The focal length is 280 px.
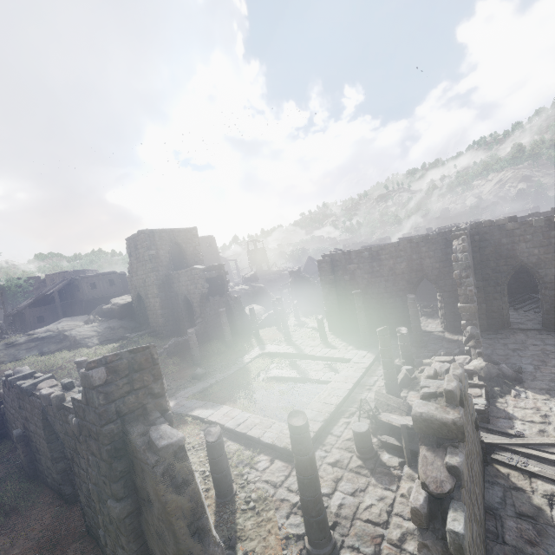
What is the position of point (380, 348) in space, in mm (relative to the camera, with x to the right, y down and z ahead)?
(4490, 3088, 12125)

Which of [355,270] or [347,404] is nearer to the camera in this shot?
[347,404]

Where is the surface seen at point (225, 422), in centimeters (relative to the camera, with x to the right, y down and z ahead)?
(-235, 652, 1245)

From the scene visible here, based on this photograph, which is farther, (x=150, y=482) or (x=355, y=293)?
(x=355, y=293)

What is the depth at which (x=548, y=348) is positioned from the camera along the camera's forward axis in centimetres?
1435

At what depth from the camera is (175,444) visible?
511 centimetres

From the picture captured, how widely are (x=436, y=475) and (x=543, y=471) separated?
617 cm

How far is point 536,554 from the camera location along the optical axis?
5844 mm

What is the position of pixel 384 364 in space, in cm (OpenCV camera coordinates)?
(466, 379, 1208)

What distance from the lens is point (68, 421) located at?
7.13m

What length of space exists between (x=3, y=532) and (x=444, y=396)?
42.9 ft

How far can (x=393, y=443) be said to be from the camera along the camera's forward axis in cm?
940

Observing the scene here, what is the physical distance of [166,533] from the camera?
4695 millimetres

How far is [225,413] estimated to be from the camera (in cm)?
1330

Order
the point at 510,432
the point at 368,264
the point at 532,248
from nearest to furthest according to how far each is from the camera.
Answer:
the point at 510,432 → the point at 532,248 → the point at 368,264

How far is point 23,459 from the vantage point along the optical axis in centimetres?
1044

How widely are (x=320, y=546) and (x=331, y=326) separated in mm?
18189

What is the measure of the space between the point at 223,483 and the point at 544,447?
383 inches

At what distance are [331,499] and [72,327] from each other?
1187 inches

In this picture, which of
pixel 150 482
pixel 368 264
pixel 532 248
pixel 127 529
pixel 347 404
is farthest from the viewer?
pixel 368 264

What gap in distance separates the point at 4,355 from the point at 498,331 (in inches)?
1477

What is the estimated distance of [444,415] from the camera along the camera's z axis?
15.4ft
